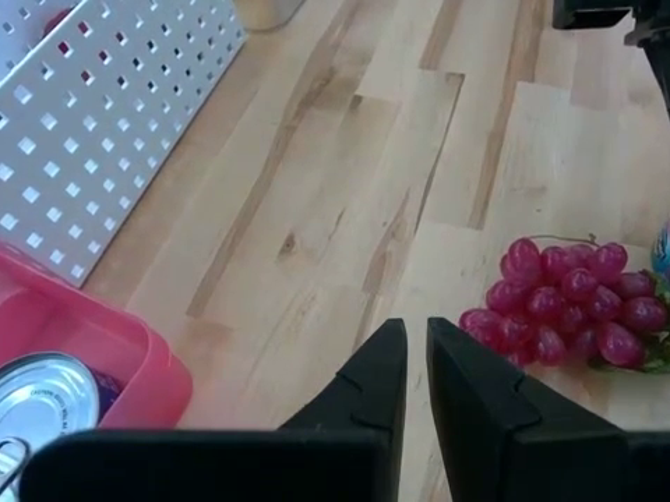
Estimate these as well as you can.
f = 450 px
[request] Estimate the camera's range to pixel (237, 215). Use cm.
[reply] 34.3 centimetres
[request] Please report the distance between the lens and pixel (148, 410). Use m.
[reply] 0.233 metres
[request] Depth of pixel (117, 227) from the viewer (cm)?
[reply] 34.9 centimetres
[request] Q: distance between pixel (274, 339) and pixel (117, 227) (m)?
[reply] 0.156 metres
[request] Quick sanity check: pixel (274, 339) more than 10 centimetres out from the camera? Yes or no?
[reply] yes
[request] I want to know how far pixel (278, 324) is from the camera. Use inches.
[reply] 11.5 inches
